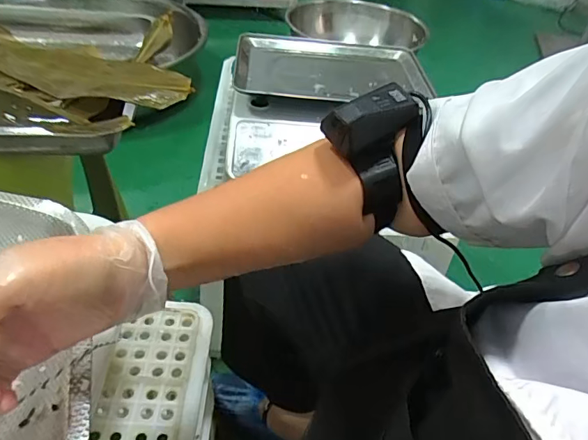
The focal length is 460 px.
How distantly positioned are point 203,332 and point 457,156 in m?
0.376

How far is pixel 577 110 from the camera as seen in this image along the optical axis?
0.734 ft

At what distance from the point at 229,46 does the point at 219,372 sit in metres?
1.813

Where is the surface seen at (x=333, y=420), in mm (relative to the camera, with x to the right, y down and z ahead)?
(37, 189, 435)

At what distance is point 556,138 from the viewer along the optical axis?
0.757 feet

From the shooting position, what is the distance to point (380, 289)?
471mm

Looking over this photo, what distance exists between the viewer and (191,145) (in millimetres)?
1345

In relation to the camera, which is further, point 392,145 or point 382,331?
point 382,331

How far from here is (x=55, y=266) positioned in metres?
0.227

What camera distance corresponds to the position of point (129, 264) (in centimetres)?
25.5

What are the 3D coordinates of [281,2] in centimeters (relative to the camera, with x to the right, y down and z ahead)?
(-6.4, -108.4, 230.3)

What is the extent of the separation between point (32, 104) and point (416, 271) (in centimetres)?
50.7

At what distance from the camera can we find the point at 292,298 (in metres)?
0.504

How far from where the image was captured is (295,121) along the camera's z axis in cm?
72.3

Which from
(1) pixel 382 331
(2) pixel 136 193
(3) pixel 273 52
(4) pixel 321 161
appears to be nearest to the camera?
(4) pixel 321 161

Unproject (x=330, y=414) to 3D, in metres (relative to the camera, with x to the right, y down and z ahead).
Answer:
(0.035, 0.185, 0.439)

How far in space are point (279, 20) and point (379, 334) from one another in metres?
2.310

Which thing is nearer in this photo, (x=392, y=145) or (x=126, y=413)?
(x=392, y=145)

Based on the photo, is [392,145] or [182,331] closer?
[392,145]

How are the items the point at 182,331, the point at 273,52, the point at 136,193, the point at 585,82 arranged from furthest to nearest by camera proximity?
1. the point at 136,193
2. the point at 273,52
3. the point at 182,331
4. the point at 585,82

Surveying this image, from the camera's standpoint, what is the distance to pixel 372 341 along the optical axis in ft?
1.453

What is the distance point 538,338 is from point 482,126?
4.65 inches

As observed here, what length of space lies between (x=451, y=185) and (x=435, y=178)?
0.011m
